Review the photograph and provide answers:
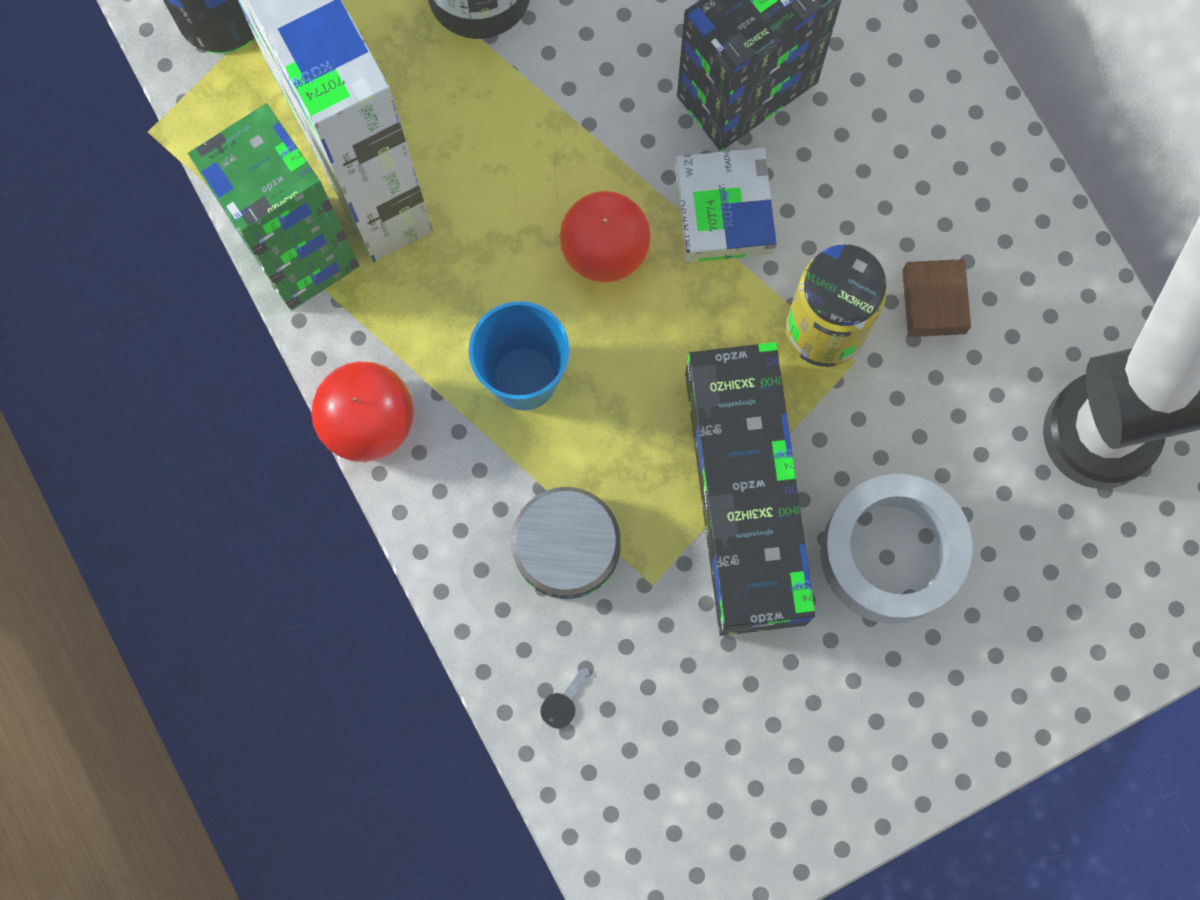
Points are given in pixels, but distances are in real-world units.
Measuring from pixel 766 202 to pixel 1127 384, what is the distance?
1.119 ft

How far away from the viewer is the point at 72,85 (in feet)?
7.152

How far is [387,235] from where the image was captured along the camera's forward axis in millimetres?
1469

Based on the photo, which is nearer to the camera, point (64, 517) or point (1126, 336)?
point (1126, 336)

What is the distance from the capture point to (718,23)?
1.370 meters

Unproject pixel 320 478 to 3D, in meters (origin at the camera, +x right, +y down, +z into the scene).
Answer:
(-0.316, 0.032, 2.088)

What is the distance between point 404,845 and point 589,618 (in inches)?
26.02

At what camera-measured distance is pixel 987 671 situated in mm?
1445

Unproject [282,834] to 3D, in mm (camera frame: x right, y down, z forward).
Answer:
(-345, 418, 2012)

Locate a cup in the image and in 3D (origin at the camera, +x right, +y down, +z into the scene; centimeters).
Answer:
(519, 353), at (-6.5, -7.8, 149.2)

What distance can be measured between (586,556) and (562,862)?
0.772 feet

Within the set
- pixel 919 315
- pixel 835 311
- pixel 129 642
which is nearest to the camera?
pixel 835 311

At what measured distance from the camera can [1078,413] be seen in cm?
144.7

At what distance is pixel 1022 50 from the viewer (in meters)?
1.603

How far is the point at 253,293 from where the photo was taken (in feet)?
4.946

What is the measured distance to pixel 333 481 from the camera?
6.847 feet

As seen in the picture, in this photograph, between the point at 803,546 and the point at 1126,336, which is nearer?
the point at 803,546

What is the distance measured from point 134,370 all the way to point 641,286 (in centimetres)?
83.1
